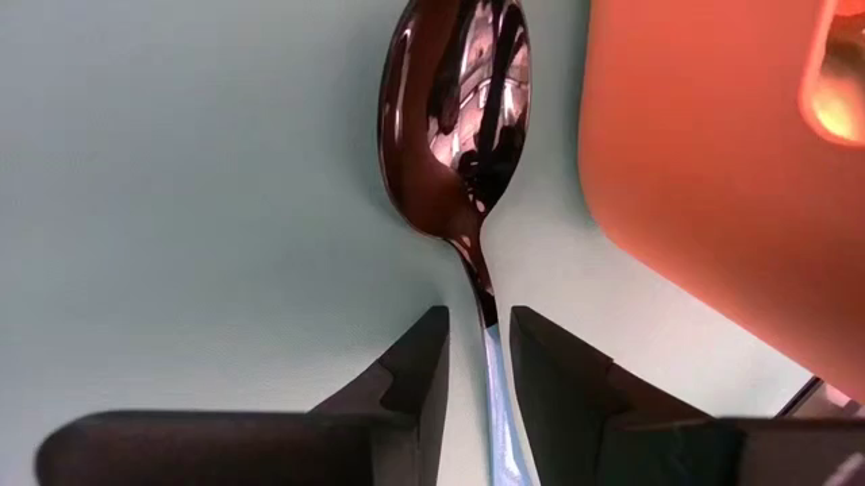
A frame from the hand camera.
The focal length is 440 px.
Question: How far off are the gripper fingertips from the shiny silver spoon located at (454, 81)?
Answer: 57 mm

